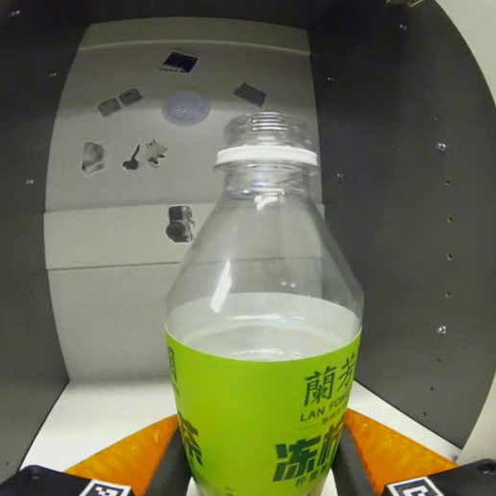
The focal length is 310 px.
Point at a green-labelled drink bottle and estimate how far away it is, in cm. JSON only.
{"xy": [263, 346], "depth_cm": 7.8}
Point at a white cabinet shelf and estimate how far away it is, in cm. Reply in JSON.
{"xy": [97, 413], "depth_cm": 25.1}
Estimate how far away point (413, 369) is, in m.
0.242
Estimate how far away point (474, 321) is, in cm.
18.0
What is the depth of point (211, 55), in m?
0.346
